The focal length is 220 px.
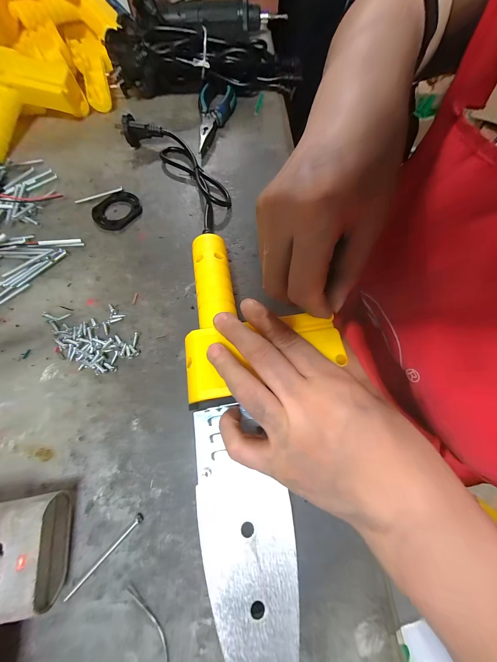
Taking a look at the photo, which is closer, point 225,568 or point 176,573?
point 225,568

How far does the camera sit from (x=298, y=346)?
13.6cm

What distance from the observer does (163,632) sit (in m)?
0.144

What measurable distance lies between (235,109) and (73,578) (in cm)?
54.9

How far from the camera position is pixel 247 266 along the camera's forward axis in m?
0.243

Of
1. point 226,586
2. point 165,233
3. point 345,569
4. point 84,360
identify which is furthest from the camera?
point 165,233

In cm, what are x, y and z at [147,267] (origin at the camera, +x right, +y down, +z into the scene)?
(-11.3, -7.1, 24.3)

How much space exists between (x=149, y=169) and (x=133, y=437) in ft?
1.083

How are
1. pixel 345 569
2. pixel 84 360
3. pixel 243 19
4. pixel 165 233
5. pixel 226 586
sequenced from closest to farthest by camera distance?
pixel 226 586, pixel 345 569, pixel 84 360, pixel 165 233, pixel 243 19

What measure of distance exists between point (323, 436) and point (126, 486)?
0.163 metres

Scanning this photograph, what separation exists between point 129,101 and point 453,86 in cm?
43.9

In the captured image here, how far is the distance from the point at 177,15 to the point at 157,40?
0.151 meters

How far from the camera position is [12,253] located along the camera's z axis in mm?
245

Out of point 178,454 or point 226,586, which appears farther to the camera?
point 178,454

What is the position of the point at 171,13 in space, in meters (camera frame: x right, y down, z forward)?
(-0.135, -0.556, 0.379)

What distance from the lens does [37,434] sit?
0.185 m

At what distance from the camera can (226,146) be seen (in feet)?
1.013

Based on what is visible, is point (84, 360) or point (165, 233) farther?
point (165, 233)

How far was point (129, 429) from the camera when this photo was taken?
18.7 centimetres

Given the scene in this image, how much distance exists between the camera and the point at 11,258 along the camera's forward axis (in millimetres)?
244

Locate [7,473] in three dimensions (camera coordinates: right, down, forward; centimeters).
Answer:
(-19.4, 11.5, 17.5)

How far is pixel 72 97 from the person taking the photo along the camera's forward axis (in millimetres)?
307

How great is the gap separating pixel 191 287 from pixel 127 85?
36.9cm
